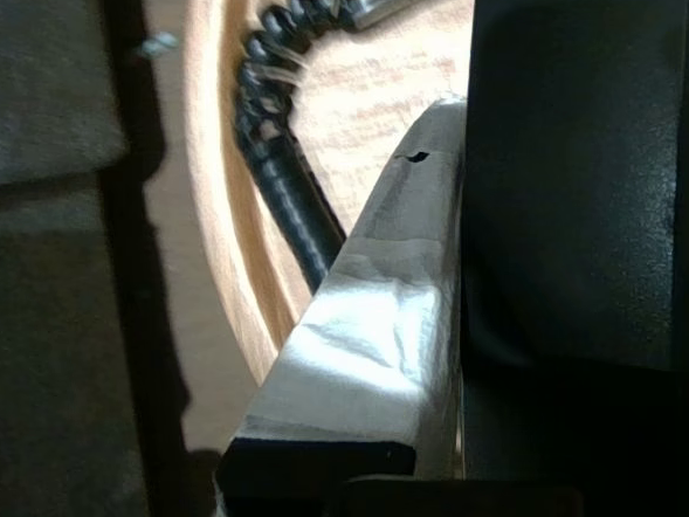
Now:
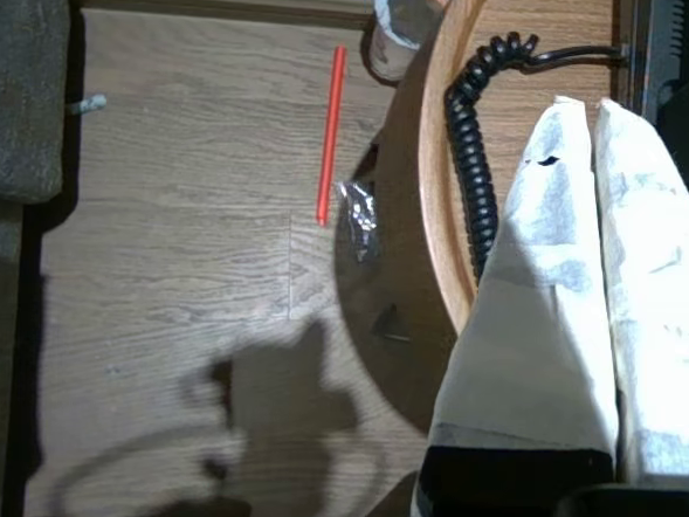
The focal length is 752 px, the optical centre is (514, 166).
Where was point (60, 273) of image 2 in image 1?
[168, 221]
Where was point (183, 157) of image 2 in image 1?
hidden
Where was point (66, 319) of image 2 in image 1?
[179, 265]
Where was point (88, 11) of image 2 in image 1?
out of view
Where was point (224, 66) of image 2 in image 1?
out of view
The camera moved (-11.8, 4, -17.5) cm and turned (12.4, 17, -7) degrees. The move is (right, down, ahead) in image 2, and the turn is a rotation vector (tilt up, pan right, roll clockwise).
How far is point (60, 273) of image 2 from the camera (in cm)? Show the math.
Match in image 1: (168, 221)
Lens distortion: small
Corrected for the turn = (168, 221) rotated by (-12.4, -17, 7) degrees = (-196, 351)
Shift in x = -196 - 60 = -256 px
Pixels from centre = -196 - 514 = -710 px
Depth = (focal length · move right - pixels from centre · move ahead) / shift = (752 · (-11.8) - (-710) · (-17.5)) / (-256) = (-8873.6 - 12425) / (-256) = -21298.6 / (-256) = 83.2 cm
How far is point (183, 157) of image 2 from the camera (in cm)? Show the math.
Match in image 1: hidden, so can't triangulate
Depth by eye ≈ 89.5 cm
